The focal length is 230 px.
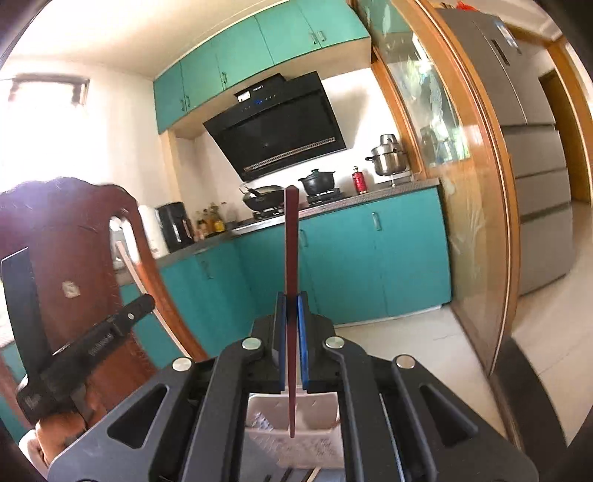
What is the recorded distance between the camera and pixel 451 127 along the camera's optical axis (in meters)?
0.68

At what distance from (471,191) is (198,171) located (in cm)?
204.7

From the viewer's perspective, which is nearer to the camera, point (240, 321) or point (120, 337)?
point (120, 337)

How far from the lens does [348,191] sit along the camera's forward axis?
1.62m

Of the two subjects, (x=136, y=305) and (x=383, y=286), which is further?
(x=383, y=286)

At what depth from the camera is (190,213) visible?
1.72m

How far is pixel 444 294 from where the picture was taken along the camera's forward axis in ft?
3.71

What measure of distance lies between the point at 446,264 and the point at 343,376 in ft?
4.40

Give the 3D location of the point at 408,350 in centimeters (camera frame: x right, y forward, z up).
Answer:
(58.8, 95.9, -55.9)

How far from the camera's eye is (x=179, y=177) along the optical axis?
1595 millimetres

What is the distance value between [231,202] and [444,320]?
182.8 cm

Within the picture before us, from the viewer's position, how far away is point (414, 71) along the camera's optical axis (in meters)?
0.78

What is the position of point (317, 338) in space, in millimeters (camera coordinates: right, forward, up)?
(10, 85, -39)

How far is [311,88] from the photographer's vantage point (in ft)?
4.00

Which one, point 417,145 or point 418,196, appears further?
point 417,145

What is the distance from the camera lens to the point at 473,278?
79.3 cm

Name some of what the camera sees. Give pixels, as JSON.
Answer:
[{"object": "dark red chopstick", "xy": [290, 252]}, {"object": "chair", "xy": [74, 237]}, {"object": "fridge", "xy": [534, 185]}]

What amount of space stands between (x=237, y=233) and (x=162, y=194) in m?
0.71
